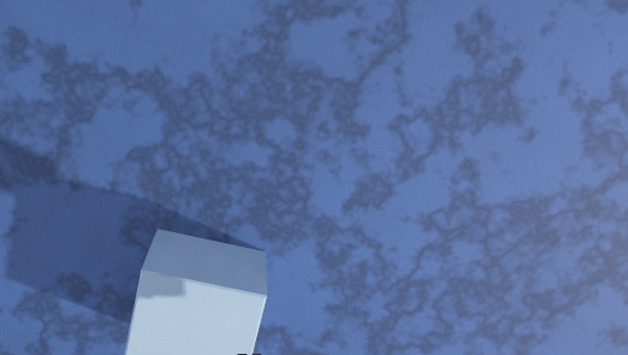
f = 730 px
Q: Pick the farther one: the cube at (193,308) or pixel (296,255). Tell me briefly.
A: Probably pixel (296,255).
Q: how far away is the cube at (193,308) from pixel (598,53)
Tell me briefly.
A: They're about 10.7 cm apart.
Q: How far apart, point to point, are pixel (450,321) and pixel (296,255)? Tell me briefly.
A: The distance is about 4.3 cm.
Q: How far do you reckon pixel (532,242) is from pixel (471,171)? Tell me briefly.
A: About 2.4 cm, straight-line.
